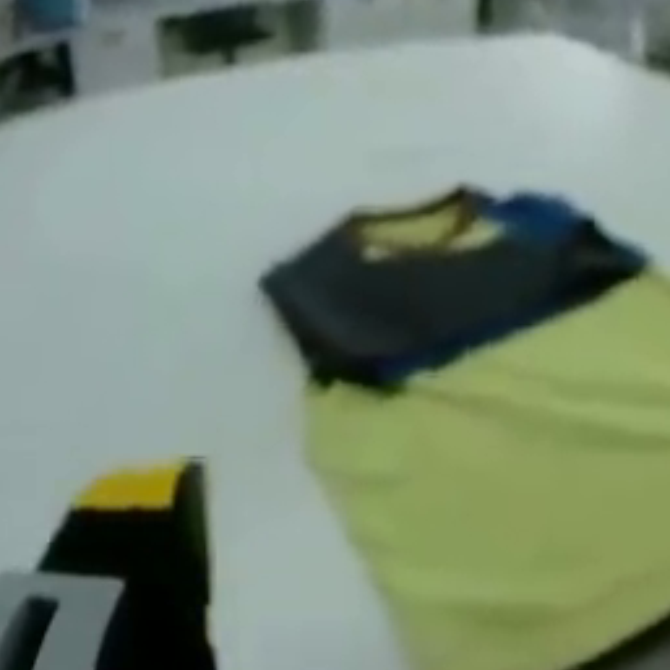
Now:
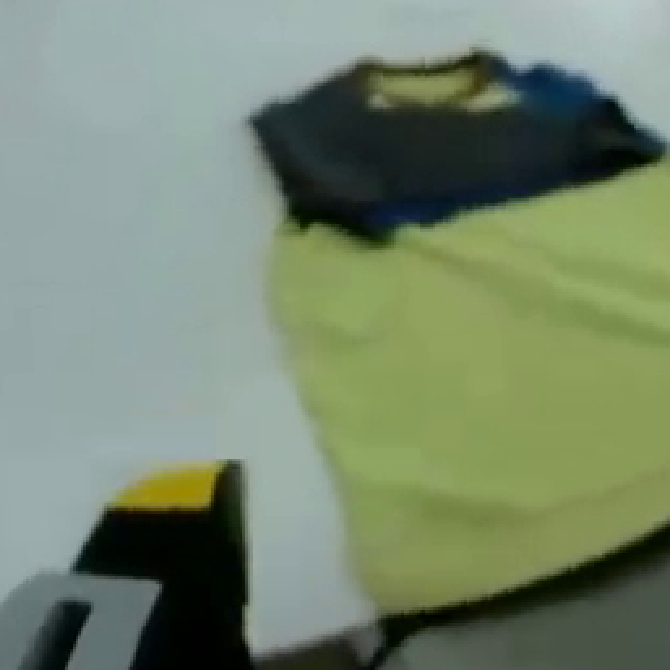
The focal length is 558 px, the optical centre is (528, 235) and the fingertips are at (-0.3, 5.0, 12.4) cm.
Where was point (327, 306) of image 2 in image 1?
[357, 456]
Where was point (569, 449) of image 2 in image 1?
[589, 553]
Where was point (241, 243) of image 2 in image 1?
[267, 403]
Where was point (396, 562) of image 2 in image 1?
[451, 666]
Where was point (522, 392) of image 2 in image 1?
[540, 510]
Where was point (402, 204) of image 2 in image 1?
[411, 354]
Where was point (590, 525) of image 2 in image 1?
[619, 613]
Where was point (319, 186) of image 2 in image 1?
[332, 344]
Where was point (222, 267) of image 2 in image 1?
[257, 426]
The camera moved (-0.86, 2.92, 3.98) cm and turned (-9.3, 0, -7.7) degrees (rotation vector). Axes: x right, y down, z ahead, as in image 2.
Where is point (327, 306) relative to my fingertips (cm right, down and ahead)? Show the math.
Match in image 1: (357, 456)
Lens distortion: too large to triangulate
Depth by eye ≈ 29.1 cm
Right of the camera ≈ -11.1 cm
Down from the camera ≈ 3.9 cm
From the fingertips = (right, down, depth) − fingertips = (-11.1, 3.9, 29.1) − (-0.3, 5.0, 12.4) = (-10.8, -1.1, 16.7) cm
Between the fingers? no
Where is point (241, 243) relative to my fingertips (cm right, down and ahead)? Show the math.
Match in image 1: (267, 403)
Lens distortion: too large to triangulate
Depth by eye ≈ 31.3 cm
Right of the camera ≈ -17.8 cm
Down from the camera ≈ 0.5 cm
From the fingertips = (right, down, depth) − fingertips = (-17.8, 0.5, 31.3) − (-0.3, 5.0, 12.4) = (-17.5, -4.5, 18.9) cm
Between the fingers? no
